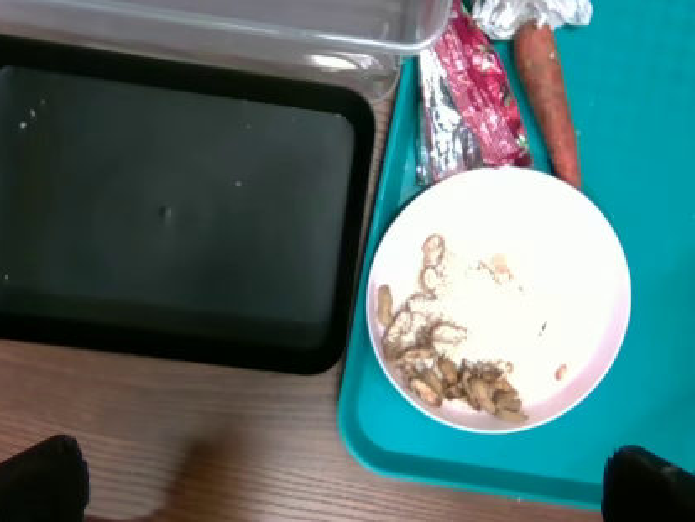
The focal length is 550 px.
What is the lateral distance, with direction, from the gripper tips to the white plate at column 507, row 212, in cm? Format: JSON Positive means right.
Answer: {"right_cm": 11.3}
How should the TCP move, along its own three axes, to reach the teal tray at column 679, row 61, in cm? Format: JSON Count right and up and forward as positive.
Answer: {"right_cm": 23.9, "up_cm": 3.9, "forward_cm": 34.8}
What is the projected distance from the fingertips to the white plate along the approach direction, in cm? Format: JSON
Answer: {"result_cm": 29.3}
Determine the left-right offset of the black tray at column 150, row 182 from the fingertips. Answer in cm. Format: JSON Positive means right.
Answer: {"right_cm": -13.6}
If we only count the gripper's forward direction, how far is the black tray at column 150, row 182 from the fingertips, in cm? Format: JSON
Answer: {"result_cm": 29.4}
